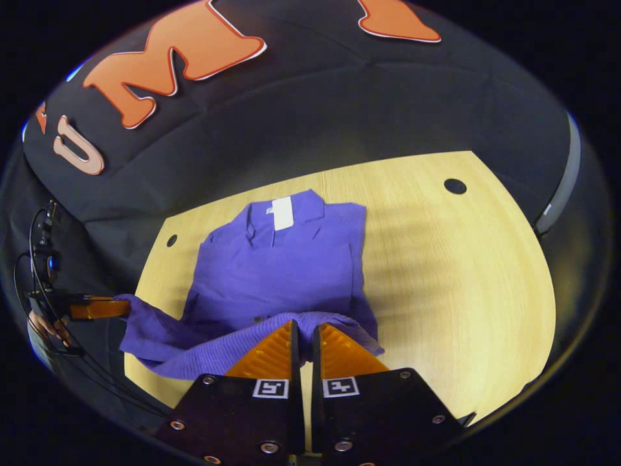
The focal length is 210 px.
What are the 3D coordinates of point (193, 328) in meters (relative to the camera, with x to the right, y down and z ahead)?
(-0.225, 0.211, 0.318)

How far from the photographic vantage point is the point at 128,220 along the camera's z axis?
1.795 ft

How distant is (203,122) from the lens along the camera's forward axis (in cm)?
32.7

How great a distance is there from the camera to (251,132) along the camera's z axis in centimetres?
38.1

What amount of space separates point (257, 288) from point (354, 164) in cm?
41.1

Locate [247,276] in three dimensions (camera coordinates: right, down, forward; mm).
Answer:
(-118, 92, 370)

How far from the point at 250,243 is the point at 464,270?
16.52 inches

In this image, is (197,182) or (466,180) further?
(197,182)

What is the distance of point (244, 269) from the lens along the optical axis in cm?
38.3

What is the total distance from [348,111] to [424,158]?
0.258 meters

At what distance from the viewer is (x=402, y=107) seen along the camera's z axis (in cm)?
32.2

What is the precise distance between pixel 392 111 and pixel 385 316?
431mm

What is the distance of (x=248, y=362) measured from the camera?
0.083 m

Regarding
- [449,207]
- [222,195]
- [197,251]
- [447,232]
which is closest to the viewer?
[447,232]

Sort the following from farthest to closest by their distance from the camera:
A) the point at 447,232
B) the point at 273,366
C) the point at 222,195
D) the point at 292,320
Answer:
the point at 222,195 > the point at 447,232 > the point at 292,320 > the point at 273,366

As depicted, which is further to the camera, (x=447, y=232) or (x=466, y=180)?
(x=466, y=180)

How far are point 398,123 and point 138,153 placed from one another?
2.051 ft

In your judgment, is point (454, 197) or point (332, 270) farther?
point (454, 197)

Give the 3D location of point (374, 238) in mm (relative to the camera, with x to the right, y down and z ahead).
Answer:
(117, 11, 364)

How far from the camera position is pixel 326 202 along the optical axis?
466mm

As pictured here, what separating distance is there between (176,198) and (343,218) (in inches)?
20.97

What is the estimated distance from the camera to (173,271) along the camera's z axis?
0.478 metres

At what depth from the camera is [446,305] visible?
242mm
